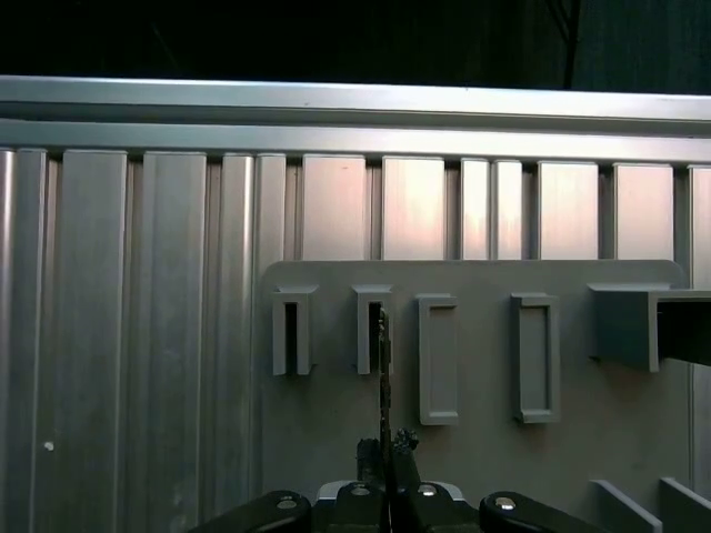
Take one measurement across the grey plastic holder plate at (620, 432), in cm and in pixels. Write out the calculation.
True size ≈ 21.4 cm
Edges: (253, 389), (689, 389)
Apparent size = 689 - 253 = 436 px
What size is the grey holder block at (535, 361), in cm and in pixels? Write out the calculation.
True size ≈ 5.9 cm
Edges: (534, 293), (537, 422)
Apparent size = √((537 - 534)² + (422 - 293)²) = 129 px
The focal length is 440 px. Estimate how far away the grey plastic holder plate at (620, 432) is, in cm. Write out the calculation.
Distance from the camera = focal length · true size / apparent size = 440 · 21.4 / 436 = 21.6 cm
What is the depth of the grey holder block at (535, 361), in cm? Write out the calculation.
Distance from the camera = focal length · true size / apparent size = 440 · 5.9 / 129 = 20.1 cm
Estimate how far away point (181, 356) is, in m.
0.213
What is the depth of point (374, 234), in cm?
22.0
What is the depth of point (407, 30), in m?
1.054
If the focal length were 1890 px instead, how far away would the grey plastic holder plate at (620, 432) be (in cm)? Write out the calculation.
Distance from the camera = focal length · true size / apparent size = 1890 · 21.4 / 436 = 92.8 cm
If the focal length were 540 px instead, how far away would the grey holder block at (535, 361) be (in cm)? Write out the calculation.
Distance from the camera = focal length · true size / apparent size = 540 · 5.9 / 129 = 24.7 cm
